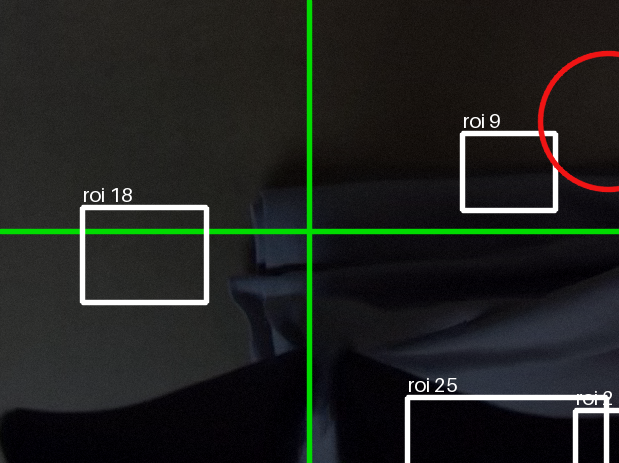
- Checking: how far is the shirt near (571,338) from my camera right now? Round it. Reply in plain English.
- 17cm, roughly.
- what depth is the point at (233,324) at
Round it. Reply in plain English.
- 18cm, roughly.
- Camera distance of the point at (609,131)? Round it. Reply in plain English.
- It's about 20cm away.
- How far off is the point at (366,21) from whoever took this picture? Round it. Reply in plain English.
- Estimated at 19cm.
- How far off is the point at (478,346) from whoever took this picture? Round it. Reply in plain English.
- Roughly 17cm from the viewpoint.
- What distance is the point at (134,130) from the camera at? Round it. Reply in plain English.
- 17cm.
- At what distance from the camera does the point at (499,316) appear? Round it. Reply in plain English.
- Maybe 17cm.
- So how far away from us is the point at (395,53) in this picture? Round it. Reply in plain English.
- About 19cm from the camera.
